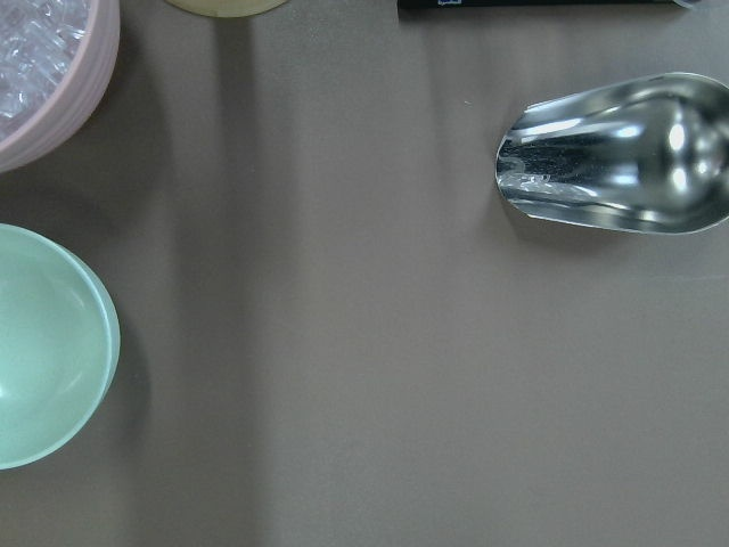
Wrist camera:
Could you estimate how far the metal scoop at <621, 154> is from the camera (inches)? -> 13 inches.
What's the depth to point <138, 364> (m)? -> 0.34 metres.
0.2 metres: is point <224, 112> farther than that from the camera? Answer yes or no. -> Yes.
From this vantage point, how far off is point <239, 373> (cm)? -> 35 centimetres.
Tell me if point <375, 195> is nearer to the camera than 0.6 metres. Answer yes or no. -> Yes.
